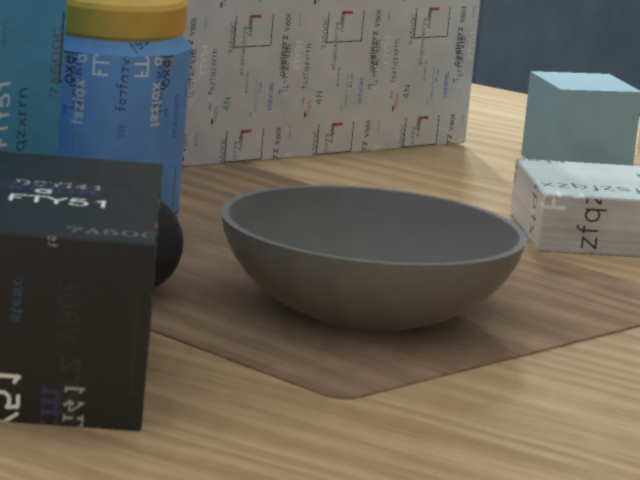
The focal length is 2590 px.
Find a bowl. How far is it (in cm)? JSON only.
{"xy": [375, 238], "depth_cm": 107.3}
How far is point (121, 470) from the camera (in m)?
0.829
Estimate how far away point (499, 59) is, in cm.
273.6
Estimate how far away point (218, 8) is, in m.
1.230
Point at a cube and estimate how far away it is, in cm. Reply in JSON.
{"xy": [580, 118], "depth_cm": 129.8}
